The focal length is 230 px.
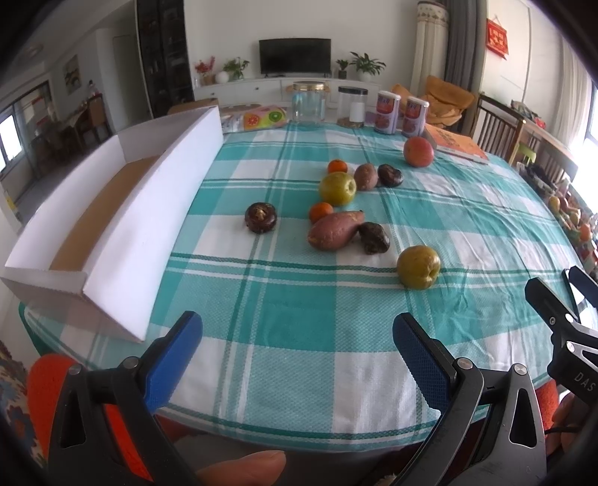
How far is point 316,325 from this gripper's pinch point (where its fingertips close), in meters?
0.090

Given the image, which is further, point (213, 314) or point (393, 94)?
point (393, 94)

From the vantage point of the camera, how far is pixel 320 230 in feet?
0.805

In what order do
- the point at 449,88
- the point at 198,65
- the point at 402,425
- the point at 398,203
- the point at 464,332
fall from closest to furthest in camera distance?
1. the point at 402,425
2. the point at 464,332
3. the point at 398,203
4. the point at 449,88
5. the point at 198,65

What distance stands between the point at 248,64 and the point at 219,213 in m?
2.994

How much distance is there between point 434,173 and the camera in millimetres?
412

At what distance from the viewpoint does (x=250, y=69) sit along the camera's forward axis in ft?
7.424

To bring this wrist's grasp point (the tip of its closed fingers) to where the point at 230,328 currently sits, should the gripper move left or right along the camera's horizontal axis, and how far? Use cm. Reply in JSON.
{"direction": "left", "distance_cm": 6.3}

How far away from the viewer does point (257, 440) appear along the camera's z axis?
13.8 cm

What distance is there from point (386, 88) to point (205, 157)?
9.533ft

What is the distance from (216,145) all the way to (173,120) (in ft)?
0.436

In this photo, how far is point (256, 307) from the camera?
22.3 cm

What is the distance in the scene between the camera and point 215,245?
28.0cm

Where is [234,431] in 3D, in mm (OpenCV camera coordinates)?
(-52, 153, 142)

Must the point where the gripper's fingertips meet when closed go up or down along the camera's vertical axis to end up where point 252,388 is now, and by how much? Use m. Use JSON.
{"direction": "down", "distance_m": 0.086}

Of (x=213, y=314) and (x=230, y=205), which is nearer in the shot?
(x=213, y=314)

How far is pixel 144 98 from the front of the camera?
108.63 inches

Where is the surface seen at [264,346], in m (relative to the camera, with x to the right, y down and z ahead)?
(-0.029, 0.090, 0.196)

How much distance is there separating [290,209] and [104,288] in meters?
0.253

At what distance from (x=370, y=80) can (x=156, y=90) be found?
295.1cm

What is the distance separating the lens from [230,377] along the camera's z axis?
175mm

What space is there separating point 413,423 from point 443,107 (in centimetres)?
224.3

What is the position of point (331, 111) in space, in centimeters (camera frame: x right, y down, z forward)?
(9.9, -37.8, 55.9)

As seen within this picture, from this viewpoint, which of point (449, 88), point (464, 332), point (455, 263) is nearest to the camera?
point (464, 332)

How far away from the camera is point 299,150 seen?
0.460 m

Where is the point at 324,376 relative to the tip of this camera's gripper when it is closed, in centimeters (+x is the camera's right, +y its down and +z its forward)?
(2.5, 7.7, 4.5)

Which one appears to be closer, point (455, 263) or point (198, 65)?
point (455, 263)
